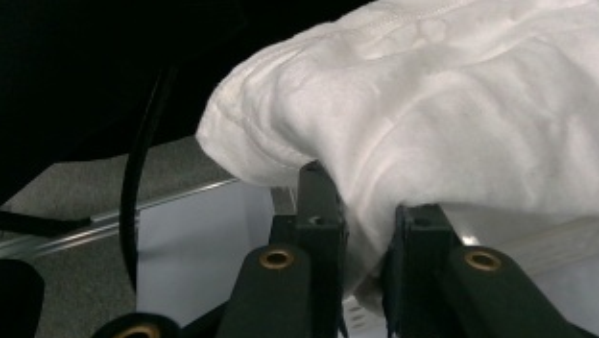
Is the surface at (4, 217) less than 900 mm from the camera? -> Nope
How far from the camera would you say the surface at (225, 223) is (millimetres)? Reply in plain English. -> About 339 mm from the camera.
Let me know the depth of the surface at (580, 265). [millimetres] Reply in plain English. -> 266 mm or so.
